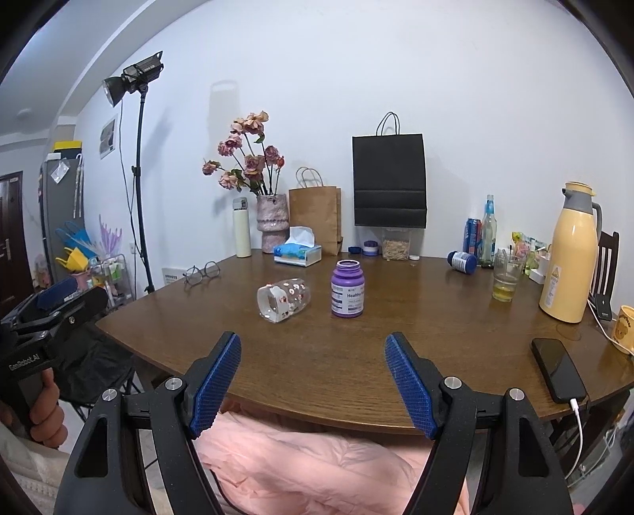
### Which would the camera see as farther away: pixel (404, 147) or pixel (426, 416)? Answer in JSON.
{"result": "pixel (404, 147)"}

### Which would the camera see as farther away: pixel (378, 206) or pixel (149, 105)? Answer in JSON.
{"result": "pixel (149, 105)"}

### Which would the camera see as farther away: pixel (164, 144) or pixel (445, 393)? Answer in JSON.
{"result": "pixel (164, 144)"}

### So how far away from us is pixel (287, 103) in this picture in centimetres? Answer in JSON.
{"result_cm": 87.8}

